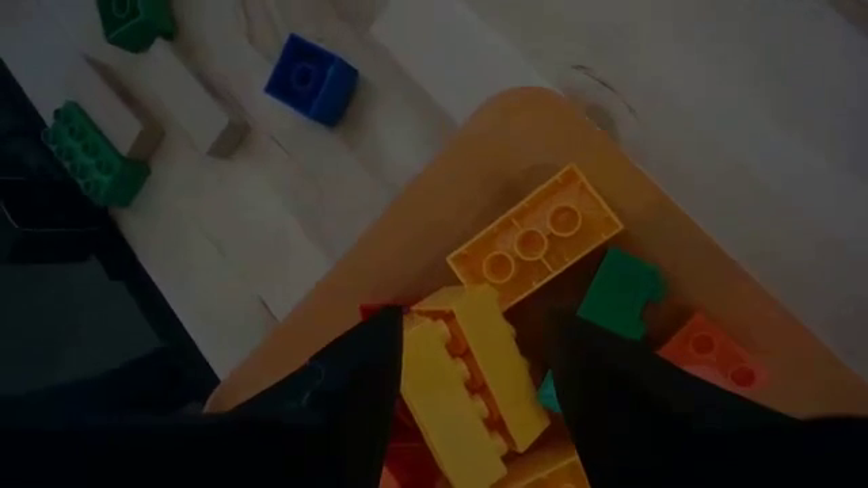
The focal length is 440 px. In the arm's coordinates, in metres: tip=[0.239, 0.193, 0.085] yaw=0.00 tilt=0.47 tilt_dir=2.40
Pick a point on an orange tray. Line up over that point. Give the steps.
Orange tray: pixel (516, 163)
Where the gripper would land: (528, 283)
Gap right in the image ~ -0.010 m
Gap up in the image ~ 0.051 m
Image right, in the arm's axes = (cos(yaw), sin(yaw)) = (cos(0.00), sin(0.00)) = (1.000, 0.000)
Image up, in the arm's axes = (-sin(yaw), cos(yaw)) = (0.000, 1.000)
Move = gap right * image right + gap up * image up = -0.010 * (1.000, 0.000) + 0.051 * (0.000, 1.000) = (-0.010, 0.051) m
Target = tip + move = (0.239, 0.193) + (-0.010, 0.051) = (0.229, 0.244) m
Distance to move = sqrt((-0.010)**2 + 0.051**2) = 0.052 m
Lined up before the move (within 0.02 m)? 0.052 >= 0.02, so no
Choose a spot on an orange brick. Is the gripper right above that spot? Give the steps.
Orange brick: pixel (536, 236)
Where the gripper would land: (528, 283)
Gap right in the image ~ 0.002 m
Gap up in the image ~ 0.018 m
Image right, in the arm's axes = (cos(yaw), sin(yaw)) = (cos(0.00), sin(0.00)) = (1.000, 0.000)
Image up, in the arm's axes = (-sin(yaw), cos(yaw)) = (0.000, 1.000)
Move = gap right * image right + gap up * image up = 0.002 * (1.000, 0.000) + 0.018 * (0.000, 1.000) = (0.002, 0.018) m
Target = tip + move = (0.239, 0.193) + (0.002, 0.018) = (0.241, 0.211) m
Distance to move = sqrt(0.002**2 + 0.018**2) = 0.018 m
Lined up (within 0.02 m)? 0.018 < 0.02, so yes
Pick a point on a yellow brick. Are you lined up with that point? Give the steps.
Yellow brick: pixel (445, 397)
Where the gripper would land: (528, 283)
Gap right in the image ~ -0.024 m
Gap up in the image ~ -0.038 m
Image right, in the arm's axes = (cos(yaw), sin(yaw)) = (cos(0.00), sin(0.00)) = (1.000, 0.000)
Image up, in the arm's axes = (-sin(yaw), cos(yaw)) = (0.000, 1.000)
Move = gap right * image right + gap up * image up = -0.024 * (1.000, 0.000) + (-0.038) * (0.000, 1.000) = (-0.024, -0.038) m
Target = tip + move = (0.239, 0.193) + (-0.024, -0.038) = (0.215, 0.155) m
Distance to move = sqrt((-0.024)**2 + (-0.038)**2) = 0.045 m
Lined up (within 0.02 m)? 0.045 >= 0.02, so no
